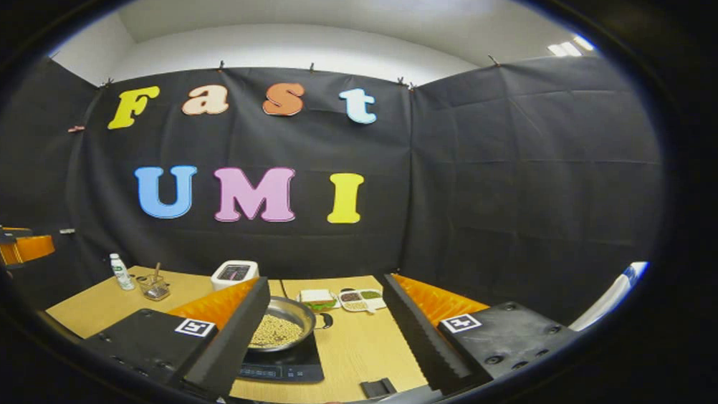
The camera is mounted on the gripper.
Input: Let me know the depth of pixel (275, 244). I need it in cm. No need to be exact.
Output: 97 cm
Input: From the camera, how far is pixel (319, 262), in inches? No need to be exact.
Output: 40 in
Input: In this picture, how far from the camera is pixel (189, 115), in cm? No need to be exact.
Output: 78 cm
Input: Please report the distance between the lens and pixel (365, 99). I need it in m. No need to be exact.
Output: 1.05 m
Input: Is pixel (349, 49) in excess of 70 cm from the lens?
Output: Yep
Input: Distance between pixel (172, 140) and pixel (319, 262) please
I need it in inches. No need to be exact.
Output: 42 in
